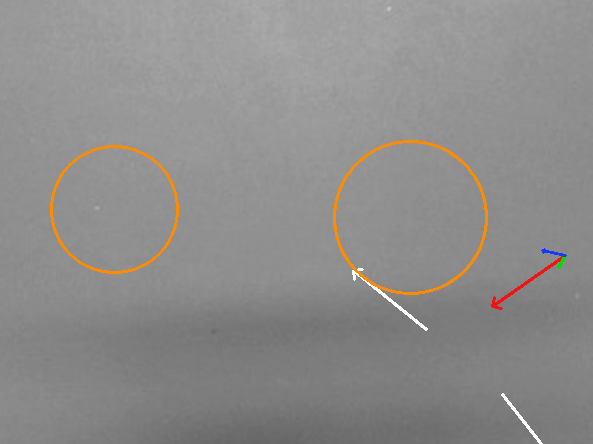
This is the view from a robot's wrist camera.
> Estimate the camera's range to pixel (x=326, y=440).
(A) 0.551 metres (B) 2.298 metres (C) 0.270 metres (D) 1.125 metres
A
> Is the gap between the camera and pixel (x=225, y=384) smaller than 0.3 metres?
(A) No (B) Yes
A
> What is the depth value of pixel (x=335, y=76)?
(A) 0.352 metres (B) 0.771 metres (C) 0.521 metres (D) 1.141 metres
C
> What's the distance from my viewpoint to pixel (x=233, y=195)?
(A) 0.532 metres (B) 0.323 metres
A
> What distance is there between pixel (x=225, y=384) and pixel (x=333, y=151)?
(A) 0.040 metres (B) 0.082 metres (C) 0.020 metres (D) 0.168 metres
D
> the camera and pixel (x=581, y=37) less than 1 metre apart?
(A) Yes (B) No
A
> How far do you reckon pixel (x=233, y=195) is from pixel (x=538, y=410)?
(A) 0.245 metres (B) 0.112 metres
A
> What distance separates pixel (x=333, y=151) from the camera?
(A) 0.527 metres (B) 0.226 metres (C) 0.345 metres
A
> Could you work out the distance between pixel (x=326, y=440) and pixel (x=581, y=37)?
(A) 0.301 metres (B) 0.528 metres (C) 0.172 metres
A
